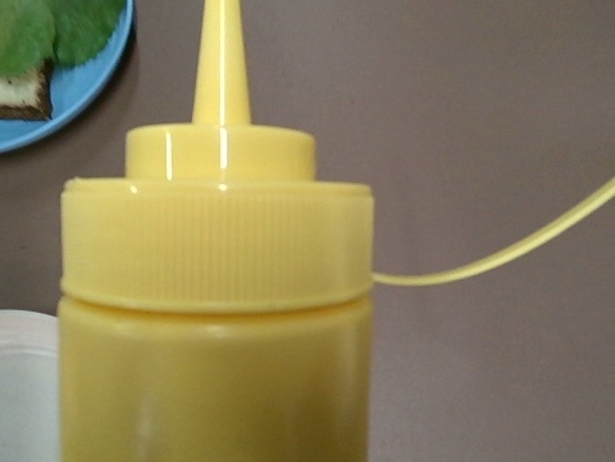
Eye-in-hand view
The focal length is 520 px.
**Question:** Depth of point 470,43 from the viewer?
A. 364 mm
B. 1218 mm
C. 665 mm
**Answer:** A. 364 mm

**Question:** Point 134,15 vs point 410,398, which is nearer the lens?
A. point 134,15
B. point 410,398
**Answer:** B. point 410,398

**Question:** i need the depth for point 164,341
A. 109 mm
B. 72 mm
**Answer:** B. 72 mm

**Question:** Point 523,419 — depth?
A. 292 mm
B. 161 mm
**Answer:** A. 292 mm

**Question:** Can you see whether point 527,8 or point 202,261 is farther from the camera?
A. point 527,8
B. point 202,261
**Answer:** A. point 527,8

